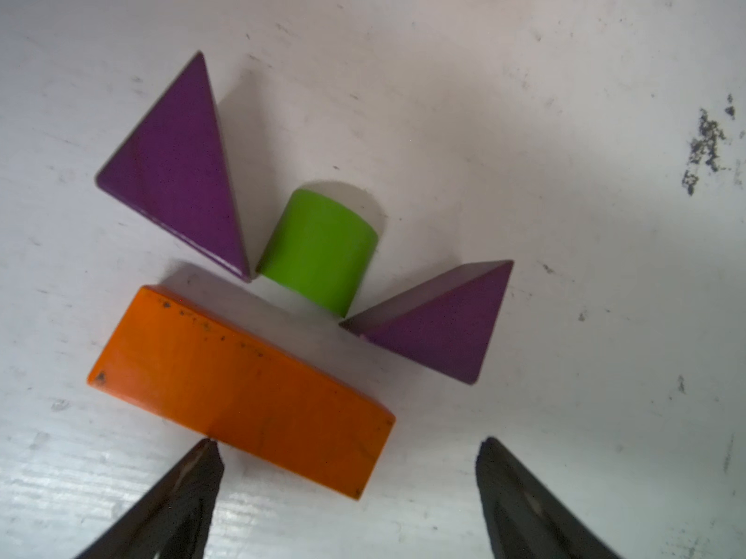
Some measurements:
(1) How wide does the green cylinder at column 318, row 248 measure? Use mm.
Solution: 33 millimeters.
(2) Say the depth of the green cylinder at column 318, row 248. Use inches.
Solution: 3.9 inches.
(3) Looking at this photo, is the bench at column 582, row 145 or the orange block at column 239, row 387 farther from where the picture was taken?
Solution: The bench.
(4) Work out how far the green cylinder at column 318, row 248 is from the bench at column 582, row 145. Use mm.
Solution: 144 millimeters.
